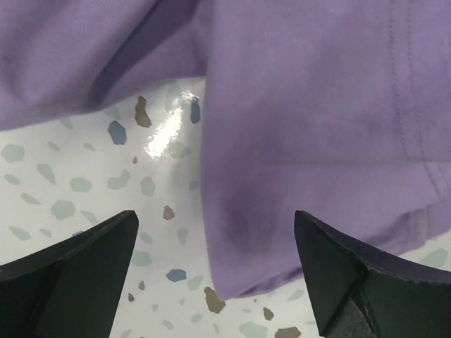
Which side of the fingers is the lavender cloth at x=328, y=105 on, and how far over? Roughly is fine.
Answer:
About 7 cm right.
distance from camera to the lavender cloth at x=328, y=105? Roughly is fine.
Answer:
The camera is 16 cm from the lavender cloth at x=328, y=105.
